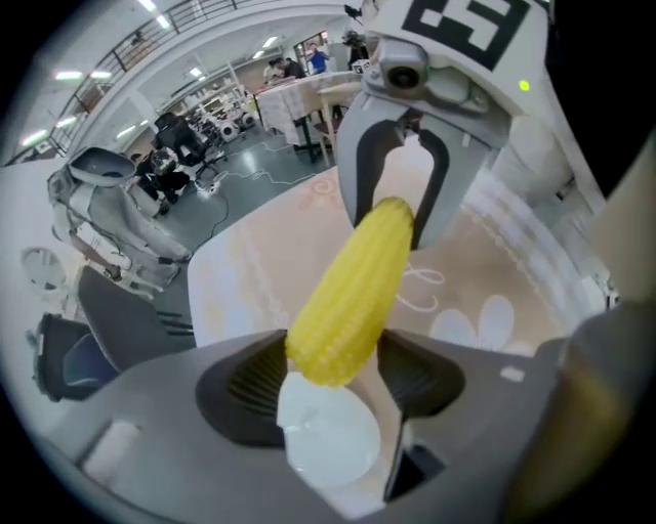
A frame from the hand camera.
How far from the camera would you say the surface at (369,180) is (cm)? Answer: 12.7 cm
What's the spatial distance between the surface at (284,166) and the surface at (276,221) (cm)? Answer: 184.1 cm
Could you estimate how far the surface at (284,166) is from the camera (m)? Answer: 1.663 m
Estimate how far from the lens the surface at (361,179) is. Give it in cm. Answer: 11.9 cm
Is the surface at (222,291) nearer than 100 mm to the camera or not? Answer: No
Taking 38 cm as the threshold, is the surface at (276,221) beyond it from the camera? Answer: No
